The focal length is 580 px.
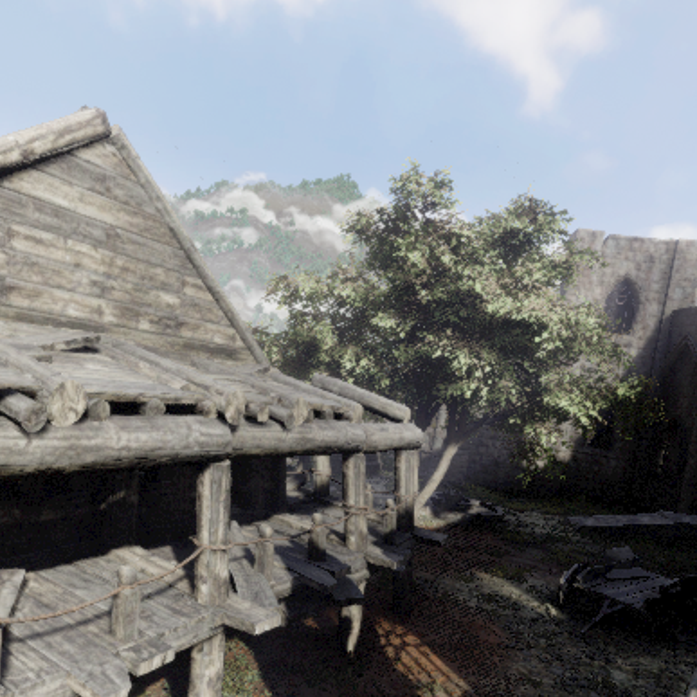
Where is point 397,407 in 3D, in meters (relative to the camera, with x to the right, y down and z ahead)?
(1.01, 1.36, 12.76)

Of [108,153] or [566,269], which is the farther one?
[566,269]

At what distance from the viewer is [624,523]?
2336 cm

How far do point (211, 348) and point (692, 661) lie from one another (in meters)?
11.4

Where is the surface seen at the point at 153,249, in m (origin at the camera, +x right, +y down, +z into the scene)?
(-3.07, -1.51, 9.01)

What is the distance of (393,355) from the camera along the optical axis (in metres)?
19.1

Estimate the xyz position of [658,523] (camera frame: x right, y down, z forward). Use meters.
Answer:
(11.64, 6.80, 22.89)

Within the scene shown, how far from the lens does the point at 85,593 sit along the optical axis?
6293 mm

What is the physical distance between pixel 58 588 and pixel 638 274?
32041 mm

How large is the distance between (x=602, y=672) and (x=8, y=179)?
41.5 ft

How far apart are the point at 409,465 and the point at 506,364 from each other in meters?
6.07

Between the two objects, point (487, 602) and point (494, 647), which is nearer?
point (494, 647)

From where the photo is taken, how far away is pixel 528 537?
66.6 ft

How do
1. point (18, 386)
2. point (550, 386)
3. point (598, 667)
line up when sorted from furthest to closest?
point (550, 386) > point (598, 667) > point (18, 386)

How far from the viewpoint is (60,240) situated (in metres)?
7.61

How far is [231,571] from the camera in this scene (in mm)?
7632

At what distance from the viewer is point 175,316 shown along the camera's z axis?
948 centimetres

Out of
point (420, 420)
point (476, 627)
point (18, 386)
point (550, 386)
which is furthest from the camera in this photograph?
point (420, 420)

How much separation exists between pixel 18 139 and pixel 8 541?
4.95m

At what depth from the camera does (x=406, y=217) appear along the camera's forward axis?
65.1 feet

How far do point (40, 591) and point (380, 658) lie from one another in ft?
21.4

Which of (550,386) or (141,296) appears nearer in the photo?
(141,296)

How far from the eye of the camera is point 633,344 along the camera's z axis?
31810 millimetres
